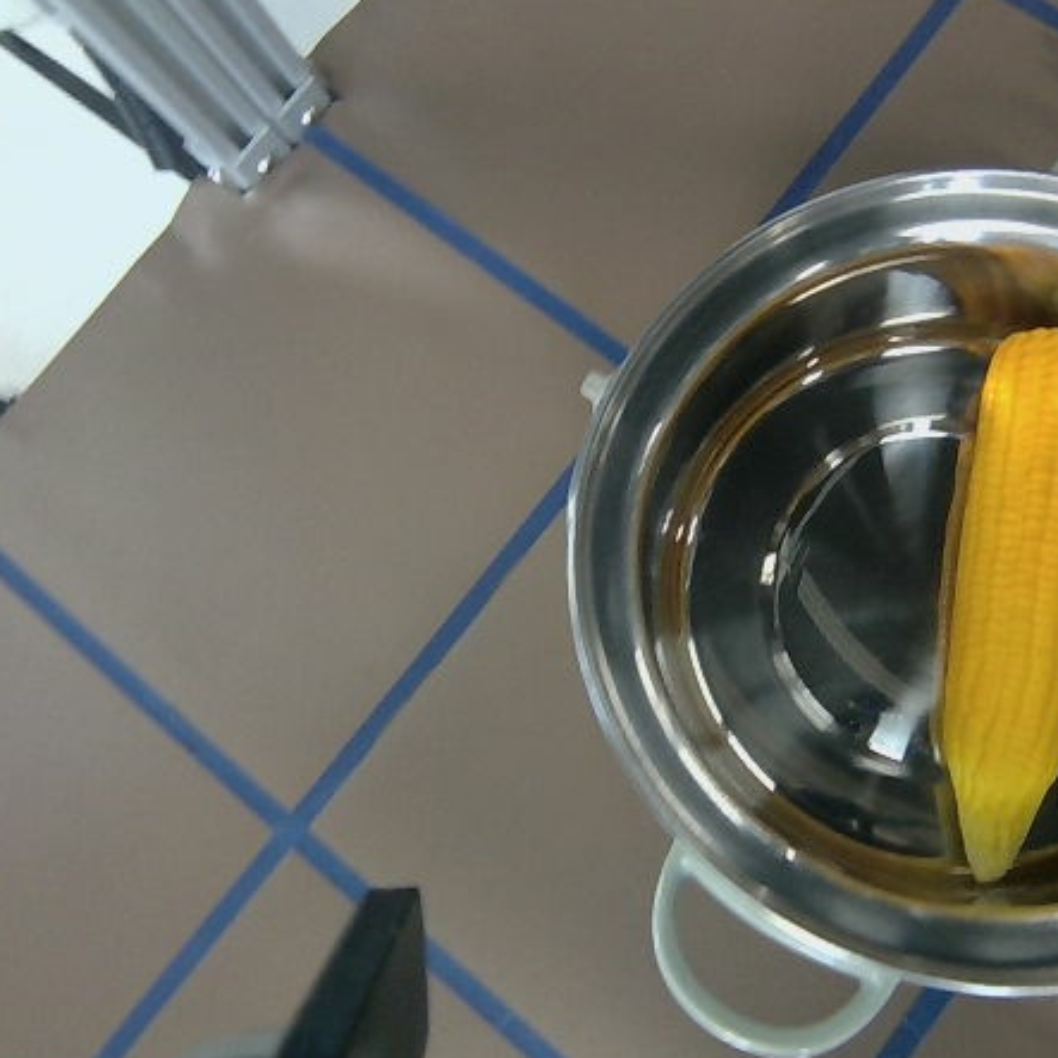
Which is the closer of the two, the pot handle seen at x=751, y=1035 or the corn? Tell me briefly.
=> The pot handle is closest.
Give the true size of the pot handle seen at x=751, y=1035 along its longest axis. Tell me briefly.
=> I'd say 2.5 inches.
